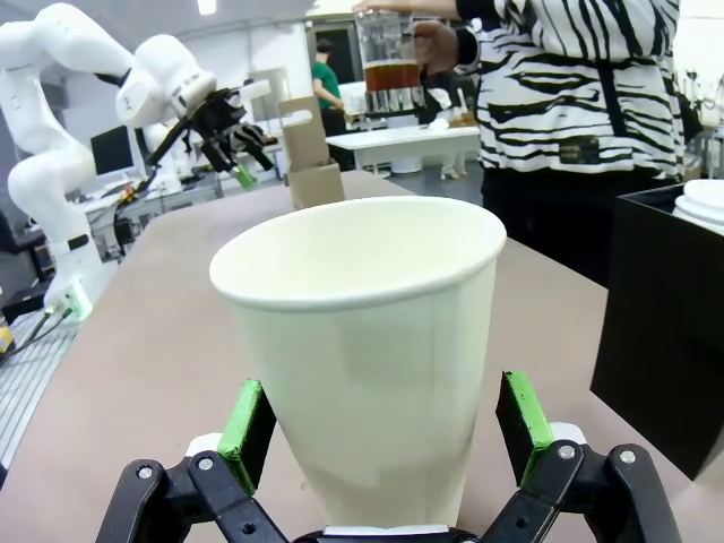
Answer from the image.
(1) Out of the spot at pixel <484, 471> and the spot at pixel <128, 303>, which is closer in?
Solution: The spot at pixel <484, 471>
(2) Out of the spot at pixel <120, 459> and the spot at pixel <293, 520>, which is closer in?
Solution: The spot at pixel <293, 520>
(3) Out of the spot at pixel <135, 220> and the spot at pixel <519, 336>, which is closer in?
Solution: The spot at pixel <519, 336>
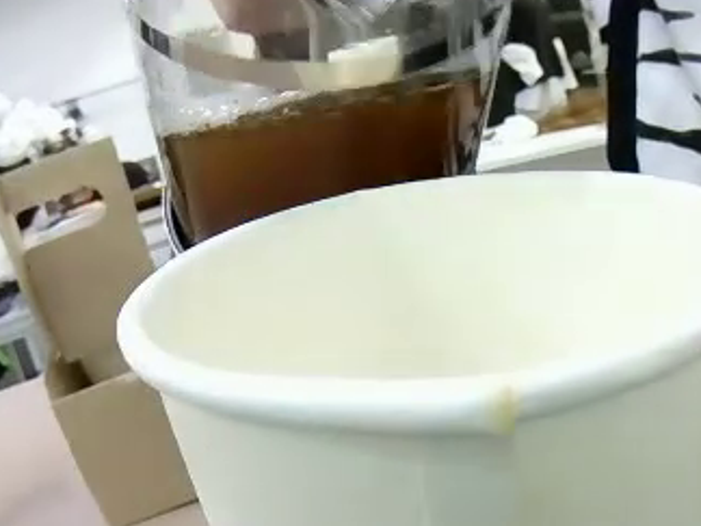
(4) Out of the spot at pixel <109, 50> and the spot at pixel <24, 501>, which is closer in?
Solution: The spot at pixel <24, 501>
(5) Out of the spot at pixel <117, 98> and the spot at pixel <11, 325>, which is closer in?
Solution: The spot at pixel <11, 325>
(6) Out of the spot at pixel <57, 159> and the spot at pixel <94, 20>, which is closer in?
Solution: The spot at pixel <57, 159>
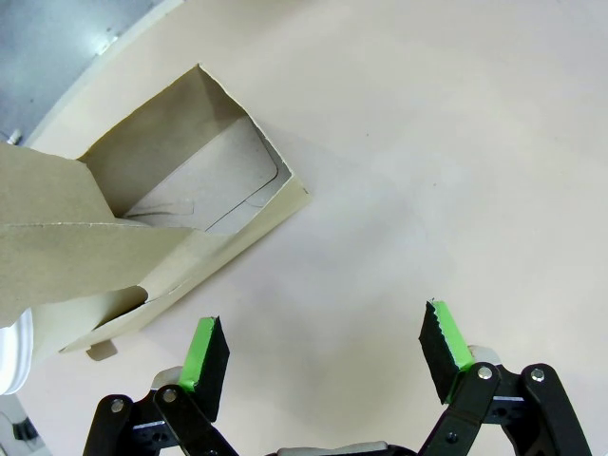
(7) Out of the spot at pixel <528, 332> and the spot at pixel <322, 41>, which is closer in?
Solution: The spot at pixel <528, 332>
